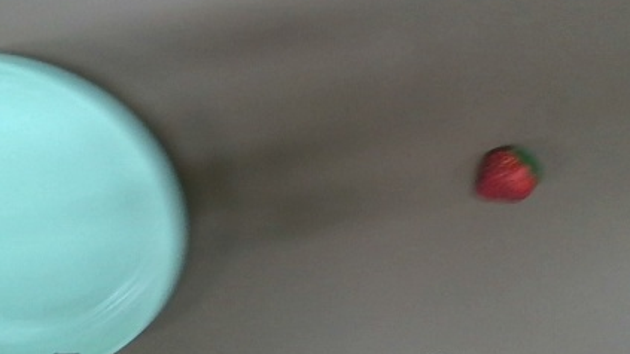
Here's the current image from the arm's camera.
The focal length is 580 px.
For a grab at the centre of this view, which way would the grab be too far relative to the strawberry at <510, 173>, left or right?
Left.
Suppose the image is cut down the middle and the two halves trade places. Would the strawberry at <510, 173> then sit in the right-hand half?
No.
